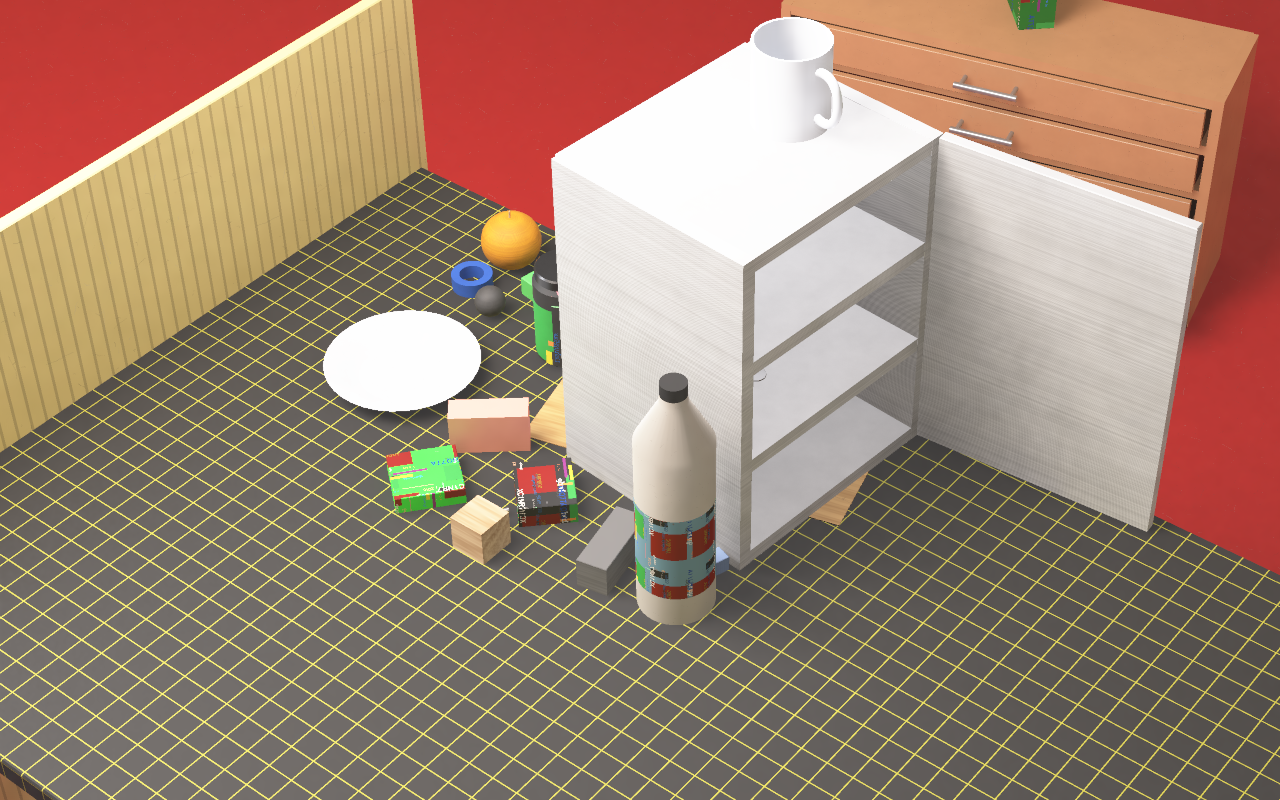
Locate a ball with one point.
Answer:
(490,301)

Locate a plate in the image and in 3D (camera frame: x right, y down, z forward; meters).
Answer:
(402, 360), at (-0.294, -0.049, 2.935)

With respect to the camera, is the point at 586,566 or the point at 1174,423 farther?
the point at 1174,423

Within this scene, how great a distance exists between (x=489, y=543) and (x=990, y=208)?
0.67 metres

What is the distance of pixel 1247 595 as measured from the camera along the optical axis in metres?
2.61

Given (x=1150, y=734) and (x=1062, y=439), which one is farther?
(x=1062, y=439)

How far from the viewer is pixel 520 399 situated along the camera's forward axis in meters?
2.80

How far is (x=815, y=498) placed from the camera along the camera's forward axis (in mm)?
2711

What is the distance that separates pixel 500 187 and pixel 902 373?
1769mm

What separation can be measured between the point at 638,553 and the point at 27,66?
2.65 meters

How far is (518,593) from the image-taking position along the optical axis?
263.0 centimetres

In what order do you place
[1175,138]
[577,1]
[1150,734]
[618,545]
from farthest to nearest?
1. [577,1]
2. [1175,138]
3. [618,545]
4. [1150,734]

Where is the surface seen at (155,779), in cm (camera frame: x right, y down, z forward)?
(-49.8, 39.0, 243.6)

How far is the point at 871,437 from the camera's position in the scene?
278.9 cm

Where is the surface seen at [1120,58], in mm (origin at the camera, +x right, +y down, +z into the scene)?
(782, -555, 3853)

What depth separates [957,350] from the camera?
2697 mm

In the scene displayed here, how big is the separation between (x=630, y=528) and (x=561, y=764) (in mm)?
318

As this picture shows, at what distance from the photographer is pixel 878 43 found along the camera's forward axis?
395.2 centimetres

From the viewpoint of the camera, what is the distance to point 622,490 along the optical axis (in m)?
2.75
